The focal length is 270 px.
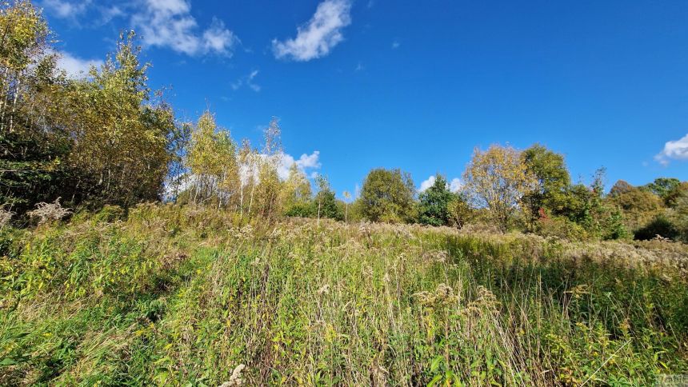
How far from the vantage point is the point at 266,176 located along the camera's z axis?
1766 centimetres

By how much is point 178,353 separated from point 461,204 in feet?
72.8

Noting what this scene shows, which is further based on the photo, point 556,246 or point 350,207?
point 350,207

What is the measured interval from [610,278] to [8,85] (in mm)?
18872

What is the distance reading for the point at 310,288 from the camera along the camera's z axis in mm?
3752

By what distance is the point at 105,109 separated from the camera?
455 inches

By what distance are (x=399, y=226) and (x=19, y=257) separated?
34.2 ft

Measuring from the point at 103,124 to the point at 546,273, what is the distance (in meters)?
16.4

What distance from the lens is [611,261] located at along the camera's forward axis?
5441 millimetres

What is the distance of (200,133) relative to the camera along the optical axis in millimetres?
20672

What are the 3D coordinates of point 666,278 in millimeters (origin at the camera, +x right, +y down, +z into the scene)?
(4625, 1224, 3822)

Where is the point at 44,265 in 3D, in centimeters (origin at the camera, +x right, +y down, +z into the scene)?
(-422, 101, 375)

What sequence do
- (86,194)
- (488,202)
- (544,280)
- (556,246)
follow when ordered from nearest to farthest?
(544,280) < (556,246) < (86,194) < (488,202)

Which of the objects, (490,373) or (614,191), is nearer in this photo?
(490,373)

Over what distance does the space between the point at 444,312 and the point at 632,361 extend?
1585 millimetres

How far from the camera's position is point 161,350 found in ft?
9.53

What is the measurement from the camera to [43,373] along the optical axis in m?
2.23

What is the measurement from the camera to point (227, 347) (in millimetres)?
2857

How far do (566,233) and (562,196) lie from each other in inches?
368

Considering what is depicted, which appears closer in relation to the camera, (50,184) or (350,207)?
(50,184)

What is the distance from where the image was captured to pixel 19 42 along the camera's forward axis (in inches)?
376

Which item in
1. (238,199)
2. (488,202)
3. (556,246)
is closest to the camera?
(556,246)

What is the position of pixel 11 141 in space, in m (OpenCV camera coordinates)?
(-11.18, -1.74, 8.95)
